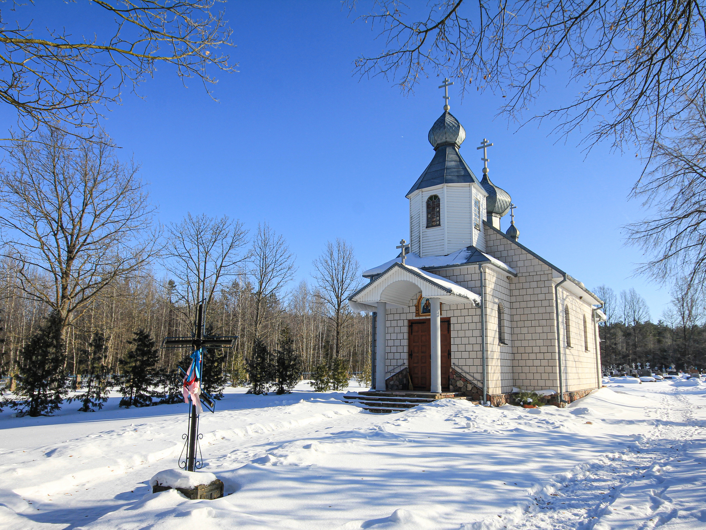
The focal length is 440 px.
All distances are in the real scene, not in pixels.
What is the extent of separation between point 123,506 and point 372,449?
348 cm

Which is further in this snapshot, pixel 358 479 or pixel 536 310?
pixel 536 310

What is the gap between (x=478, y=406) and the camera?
1192 cm

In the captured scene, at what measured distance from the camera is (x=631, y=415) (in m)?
14.5

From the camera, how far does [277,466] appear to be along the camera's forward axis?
18.7ft

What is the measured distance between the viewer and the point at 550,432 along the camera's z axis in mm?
9351

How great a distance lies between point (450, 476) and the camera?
556 cm

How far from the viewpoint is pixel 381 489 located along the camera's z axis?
496 cm

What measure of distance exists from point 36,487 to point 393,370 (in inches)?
447

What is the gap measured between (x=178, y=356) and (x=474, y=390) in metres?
33.2

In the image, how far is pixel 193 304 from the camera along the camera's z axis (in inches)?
1035

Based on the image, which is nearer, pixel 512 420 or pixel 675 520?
pixel 675 520

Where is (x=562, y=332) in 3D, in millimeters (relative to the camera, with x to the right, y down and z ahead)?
(7387, 2378, 15792)

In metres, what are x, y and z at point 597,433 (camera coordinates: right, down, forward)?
(5.52, 3.80, 10.09)

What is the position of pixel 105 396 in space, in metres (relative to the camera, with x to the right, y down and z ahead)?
(-8.86, 4.71, 15.47)

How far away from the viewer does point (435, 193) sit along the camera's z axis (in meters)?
16.8

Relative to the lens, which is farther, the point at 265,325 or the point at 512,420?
the point at 265,325

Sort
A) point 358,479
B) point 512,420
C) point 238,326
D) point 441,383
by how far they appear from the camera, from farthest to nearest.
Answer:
point 238,326 → point 441,383 → point 512,420 → point 358,479

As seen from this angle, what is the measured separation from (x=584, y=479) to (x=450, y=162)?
1282 centimetres

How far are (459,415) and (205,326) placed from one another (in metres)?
11.4

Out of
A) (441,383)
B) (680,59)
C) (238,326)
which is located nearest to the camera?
(680,59)

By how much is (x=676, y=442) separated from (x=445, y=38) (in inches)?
396

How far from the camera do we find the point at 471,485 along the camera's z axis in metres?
5.29
